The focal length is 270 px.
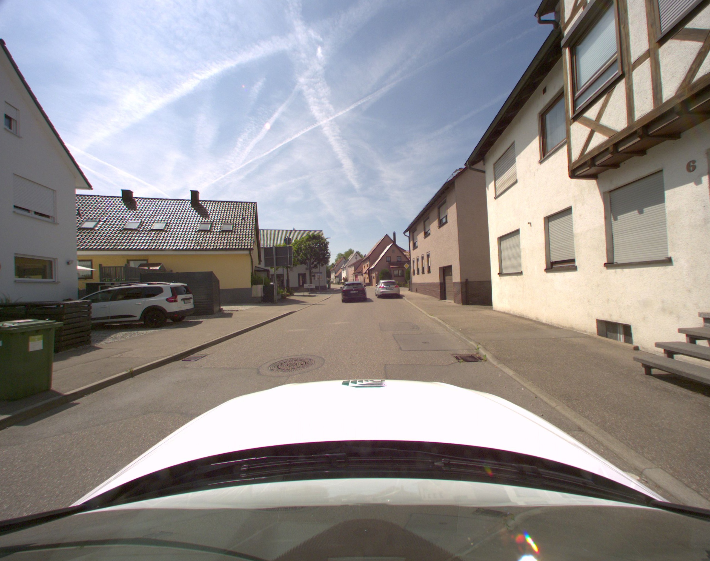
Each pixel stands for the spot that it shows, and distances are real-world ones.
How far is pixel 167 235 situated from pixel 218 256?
12.0 ft

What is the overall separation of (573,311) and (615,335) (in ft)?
3.30

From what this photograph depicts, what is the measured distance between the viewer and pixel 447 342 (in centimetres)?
619

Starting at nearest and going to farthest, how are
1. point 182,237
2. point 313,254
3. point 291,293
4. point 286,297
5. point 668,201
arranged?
point 668,201 → point 182,237 → point 286,297 → point 291,293 → point 313,254

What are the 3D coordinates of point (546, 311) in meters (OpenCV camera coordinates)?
(5.08, 0.87, 7.25)

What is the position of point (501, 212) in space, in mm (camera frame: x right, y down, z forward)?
(5213, -2420, 9811)

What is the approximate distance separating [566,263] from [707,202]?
10.1 feet

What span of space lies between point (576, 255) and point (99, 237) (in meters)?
24.6

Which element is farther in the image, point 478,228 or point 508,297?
point 478,228

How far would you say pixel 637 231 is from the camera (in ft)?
15.1

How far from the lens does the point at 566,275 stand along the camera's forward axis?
20.9ft

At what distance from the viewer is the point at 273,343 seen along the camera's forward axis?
6.95m

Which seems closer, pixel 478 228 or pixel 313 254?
pixel 478 228

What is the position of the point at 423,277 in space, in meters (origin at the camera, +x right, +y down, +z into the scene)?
(5.23, -0.11, 21.96)

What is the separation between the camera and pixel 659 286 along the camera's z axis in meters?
4.19

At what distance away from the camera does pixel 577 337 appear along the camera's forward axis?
556 centimetres

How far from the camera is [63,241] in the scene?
1185cm

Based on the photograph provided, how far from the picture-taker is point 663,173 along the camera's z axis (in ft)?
13.2

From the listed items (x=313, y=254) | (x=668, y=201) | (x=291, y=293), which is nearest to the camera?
(x=668, y=201)

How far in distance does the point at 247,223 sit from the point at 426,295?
14.9m

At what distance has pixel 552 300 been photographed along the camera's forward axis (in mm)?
6956

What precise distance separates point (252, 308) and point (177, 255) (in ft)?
24.0

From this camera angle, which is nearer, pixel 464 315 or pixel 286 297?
pixel 464 315
